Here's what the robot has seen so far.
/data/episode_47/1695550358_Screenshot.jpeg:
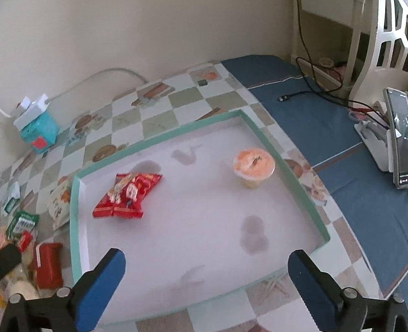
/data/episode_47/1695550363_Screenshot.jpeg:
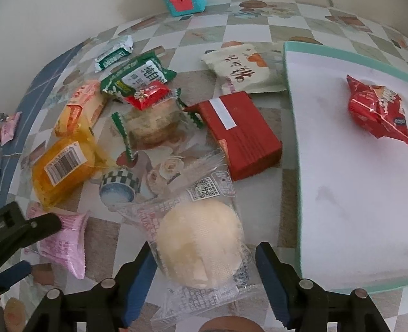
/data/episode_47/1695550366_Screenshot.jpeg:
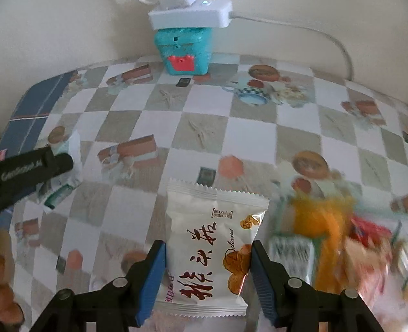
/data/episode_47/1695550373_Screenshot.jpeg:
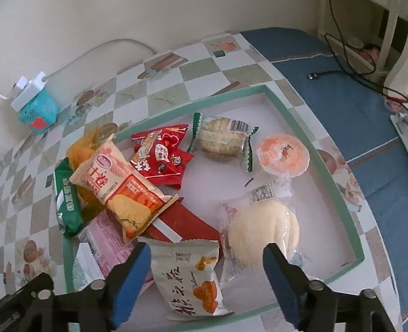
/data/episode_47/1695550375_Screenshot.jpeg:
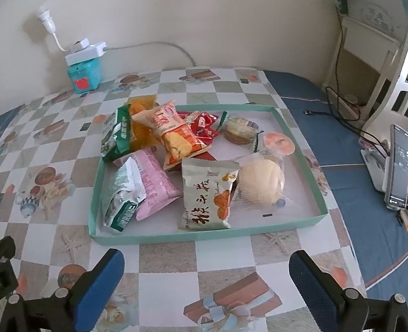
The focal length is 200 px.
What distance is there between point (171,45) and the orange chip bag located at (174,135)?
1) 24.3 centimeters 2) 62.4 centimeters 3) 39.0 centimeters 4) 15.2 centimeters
3) 39.0 centimeters
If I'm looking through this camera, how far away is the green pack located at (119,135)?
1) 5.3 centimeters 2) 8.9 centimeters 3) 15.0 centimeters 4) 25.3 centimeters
4) 25.3 centimeters
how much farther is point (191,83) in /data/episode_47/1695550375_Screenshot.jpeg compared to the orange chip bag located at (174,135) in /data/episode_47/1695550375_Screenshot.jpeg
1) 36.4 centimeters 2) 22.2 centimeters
2) 22.2 centimeters
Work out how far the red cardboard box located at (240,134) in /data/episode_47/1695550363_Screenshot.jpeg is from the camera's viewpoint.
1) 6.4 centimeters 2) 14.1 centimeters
2) 14.1 centimeters
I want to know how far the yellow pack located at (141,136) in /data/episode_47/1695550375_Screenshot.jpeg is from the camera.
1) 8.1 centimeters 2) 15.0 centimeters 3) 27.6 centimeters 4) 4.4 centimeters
3) 27.6 centimeters
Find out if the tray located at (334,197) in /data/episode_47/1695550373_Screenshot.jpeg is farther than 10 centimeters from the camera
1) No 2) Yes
2) Yes
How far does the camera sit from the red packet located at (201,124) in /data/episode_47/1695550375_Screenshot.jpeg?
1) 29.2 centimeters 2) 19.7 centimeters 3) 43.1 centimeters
1) 29.2 centimeters
